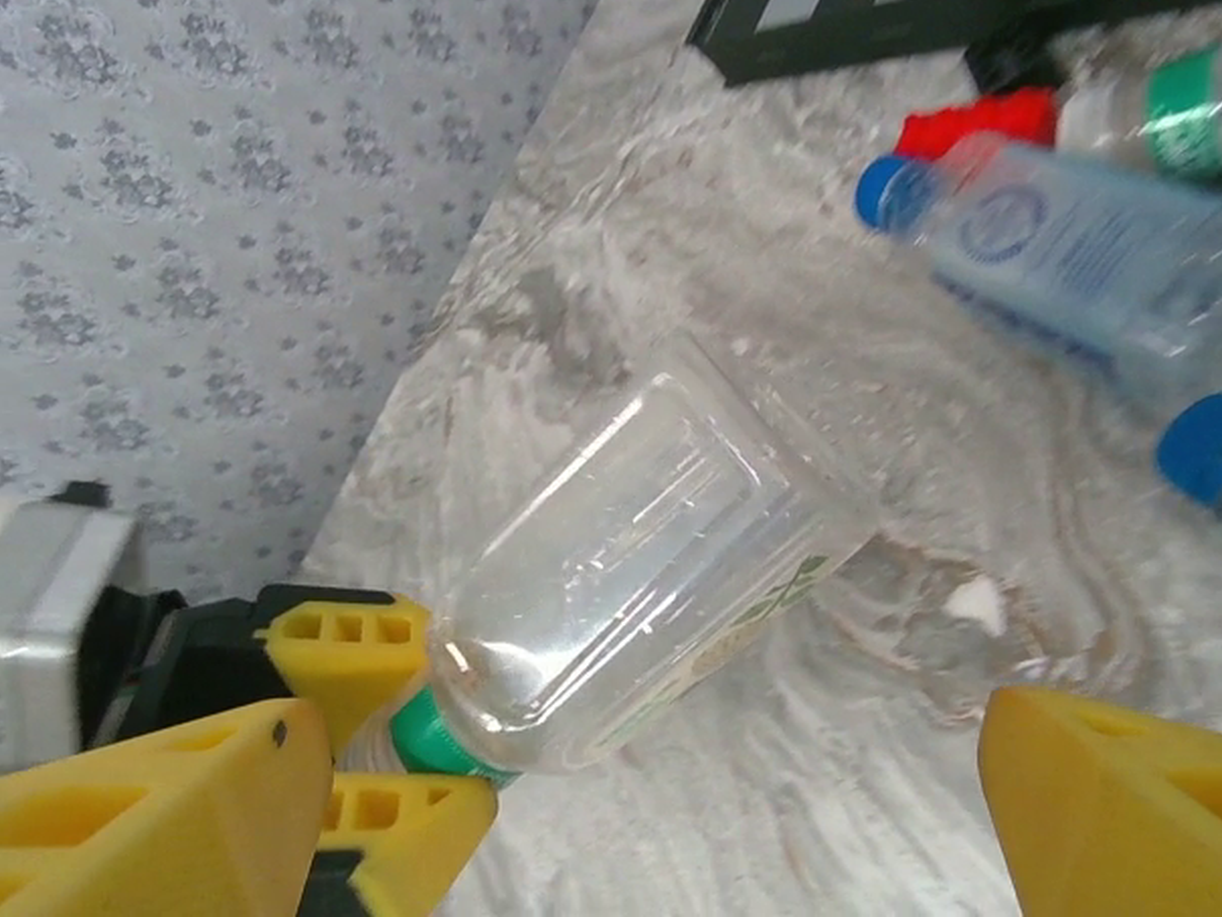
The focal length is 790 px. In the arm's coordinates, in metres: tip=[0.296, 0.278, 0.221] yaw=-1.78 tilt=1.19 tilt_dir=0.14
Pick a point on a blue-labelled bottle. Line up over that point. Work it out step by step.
Blue-labelled bottle: pixel (1099, 249)
Going straight down, the gripper lands at: (1130, 872)
Gap right in the picture ~ 0.061 m, after correcting for the viewing angle (in raw pixels, the point is left of the landing spot)
Gap up in the picture ~ 0.152 m
Picture right, in the arm's axes = (cos(yaw), sin(yaw)) = (cos(-1.78), sin(-1.78)) = (-0.208, -0.978)
Picture up, in the arm's axes = (-sin(yaw), cos(yaw)) = (0.978, -0.208)
Move = gap right * picture right + gap up * picture up = 0.061 * (-0.208, -0.978) + 0.152 * (0.978, -0.208) = (0.136, -0.091) m
New position = tip + move = (0.296, 0.278) + (0.136, -0.091) = (0.432, 0.187) m
Length of the move = sqrt(0.136**2 + (-0.091)**2) = 0.164 m
Lined up to begin with (within 0.02 m)? 0.164 >= 0.02, so no
